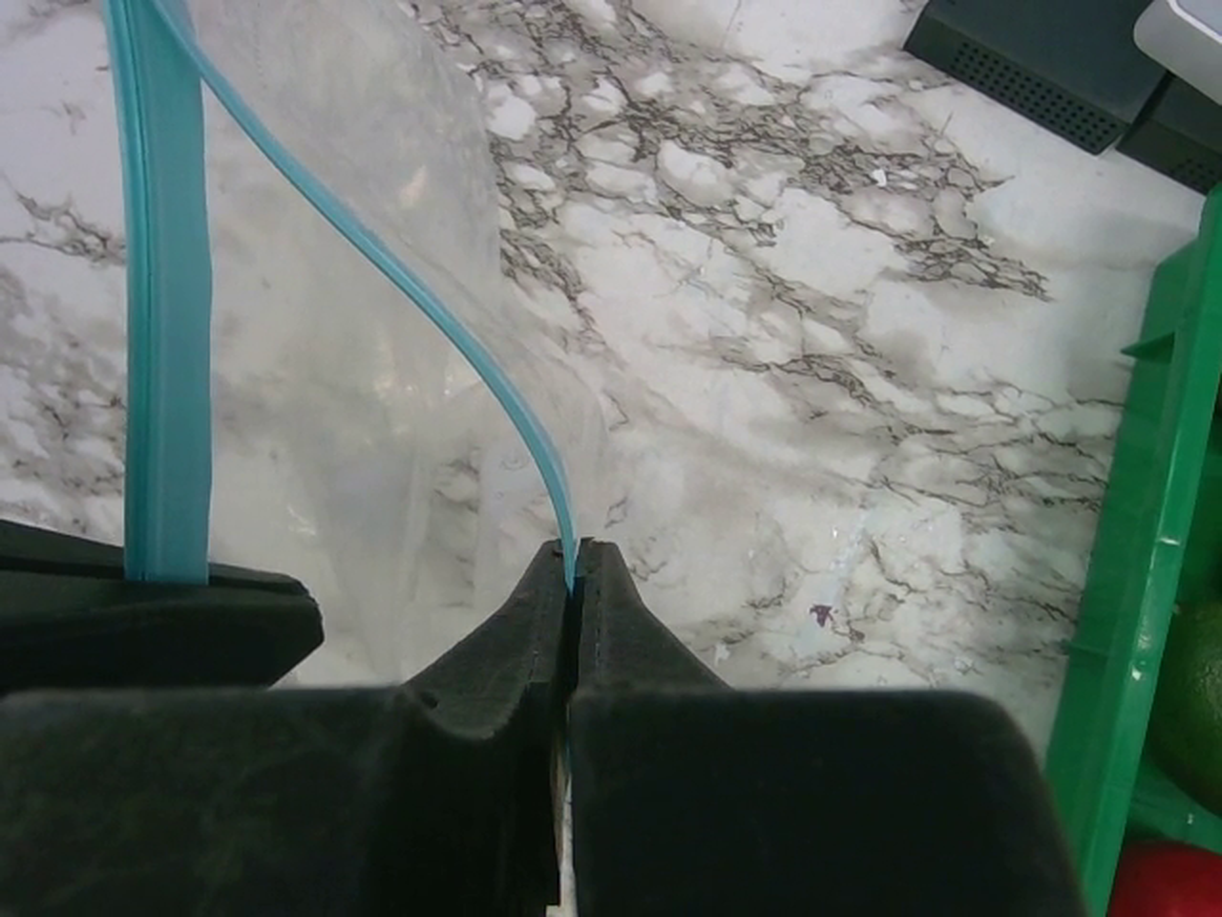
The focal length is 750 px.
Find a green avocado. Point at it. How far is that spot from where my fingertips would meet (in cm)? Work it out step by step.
Where the fingertips would meet: at (587, 562), depth ≈ 14.9 cm
Green avocado: at (1186, 717), depth ≈ 25.6 cm
Ahead = object depth − fingertip depth = 25.6 − 14.9 = 10.7 cm
Right of the fingertips ≈ 20.3 cm
Down from the fingertips ≈ 6.8 cm
Straight-line distance = √(ahead² + right² + down²) = √(10.7² + 20.3² + 6.8²) = 23.9 cm
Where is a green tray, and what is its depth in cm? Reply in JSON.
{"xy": [1156, 558], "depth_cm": 25.2}
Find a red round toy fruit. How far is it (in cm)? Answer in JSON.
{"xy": [1165, 879], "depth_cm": 25.3}
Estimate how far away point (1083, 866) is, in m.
0.25
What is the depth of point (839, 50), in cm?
34.3
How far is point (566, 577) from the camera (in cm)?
12.2
